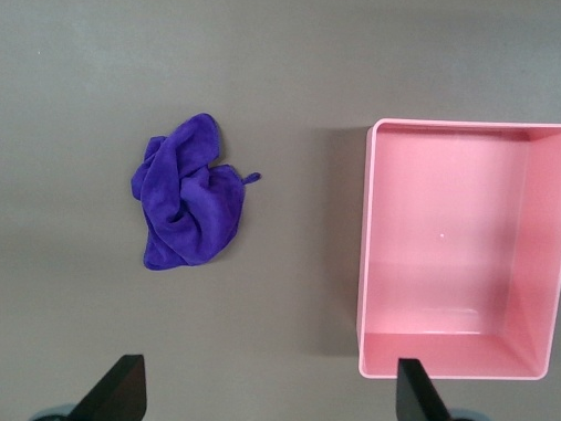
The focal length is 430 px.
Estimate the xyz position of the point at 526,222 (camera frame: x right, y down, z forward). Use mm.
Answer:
(338, 17, 569)

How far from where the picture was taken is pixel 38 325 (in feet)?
2.130

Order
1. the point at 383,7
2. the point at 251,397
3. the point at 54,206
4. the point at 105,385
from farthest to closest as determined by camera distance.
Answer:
1. the point at 251,397
2. the point at 54,206
3. the point at 383,7
4. the point at 105,385

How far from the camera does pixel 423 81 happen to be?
0.550 meters

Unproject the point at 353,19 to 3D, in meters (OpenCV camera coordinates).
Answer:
(0.093, -0.244, 0.539)

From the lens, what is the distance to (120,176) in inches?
23.53

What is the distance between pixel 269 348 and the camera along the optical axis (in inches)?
25.20

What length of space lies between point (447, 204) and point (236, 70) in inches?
13.33

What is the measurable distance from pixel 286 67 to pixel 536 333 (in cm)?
47.7

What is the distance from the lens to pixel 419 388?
0.122 meters

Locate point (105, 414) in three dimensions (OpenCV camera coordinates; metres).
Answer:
(-0.049, 0.057, 0.122)

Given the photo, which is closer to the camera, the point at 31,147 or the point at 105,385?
the point at 105,385

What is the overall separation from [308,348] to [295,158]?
0.929 feet

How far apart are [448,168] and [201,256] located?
0.356 m

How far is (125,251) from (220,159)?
0.191 meters

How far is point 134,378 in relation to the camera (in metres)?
0.144

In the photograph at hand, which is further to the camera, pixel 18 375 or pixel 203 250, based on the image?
pixel 18 375

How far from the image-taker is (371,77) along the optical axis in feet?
1.814

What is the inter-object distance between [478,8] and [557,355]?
1.687 feet

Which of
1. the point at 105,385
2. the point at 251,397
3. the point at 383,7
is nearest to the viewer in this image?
the point at 105,385

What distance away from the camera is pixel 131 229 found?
24.12 inches

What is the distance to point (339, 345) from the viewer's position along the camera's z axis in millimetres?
634

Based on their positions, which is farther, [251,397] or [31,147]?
[251,397]
